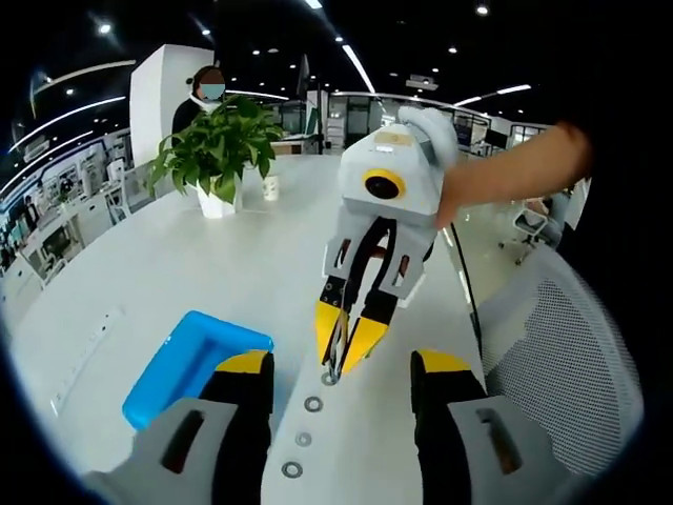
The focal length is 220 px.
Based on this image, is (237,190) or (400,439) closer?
(400,439)

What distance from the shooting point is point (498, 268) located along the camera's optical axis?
5.597ft

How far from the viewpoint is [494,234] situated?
91.80 inches

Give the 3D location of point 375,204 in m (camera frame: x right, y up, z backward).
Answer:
(0.026, 0.037, -0.163)

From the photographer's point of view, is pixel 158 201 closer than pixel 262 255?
No

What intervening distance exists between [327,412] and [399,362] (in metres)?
0.104

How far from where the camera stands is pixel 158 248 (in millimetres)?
425

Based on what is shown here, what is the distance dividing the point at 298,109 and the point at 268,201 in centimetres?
564.2

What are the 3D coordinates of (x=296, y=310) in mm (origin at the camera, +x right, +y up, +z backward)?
(-64, -82, -304)

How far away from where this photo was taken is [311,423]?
17.2 cm

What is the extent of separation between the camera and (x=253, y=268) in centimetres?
38.2

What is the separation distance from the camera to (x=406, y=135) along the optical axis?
0.419 ft

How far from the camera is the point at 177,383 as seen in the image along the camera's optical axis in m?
0.173

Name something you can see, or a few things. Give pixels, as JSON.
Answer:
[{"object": "mesh office chair", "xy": [568, 348]}]

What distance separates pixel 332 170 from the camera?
1089 mm

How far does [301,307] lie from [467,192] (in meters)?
0.261

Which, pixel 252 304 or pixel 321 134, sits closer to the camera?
pixel 252 304

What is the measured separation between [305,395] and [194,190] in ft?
3.297
